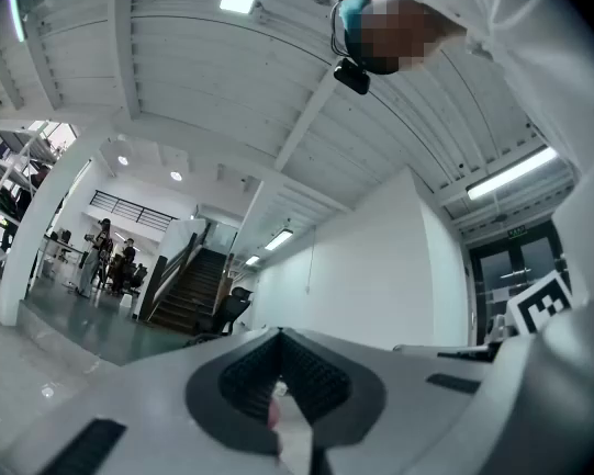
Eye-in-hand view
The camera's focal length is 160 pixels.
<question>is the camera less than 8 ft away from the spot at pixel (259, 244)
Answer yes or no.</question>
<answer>no</answer>
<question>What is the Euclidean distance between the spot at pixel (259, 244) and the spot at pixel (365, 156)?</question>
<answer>11.3 ft</answer>
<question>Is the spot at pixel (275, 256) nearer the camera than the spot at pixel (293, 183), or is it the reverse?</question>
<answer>the spot at pixel (293, 183)</answer>
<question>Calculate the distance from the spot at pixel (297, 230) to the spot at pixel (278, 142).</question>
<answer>6.8 ft</answer>
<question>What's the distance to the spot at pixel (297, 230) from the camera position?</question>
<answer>11.8 ft</answer>
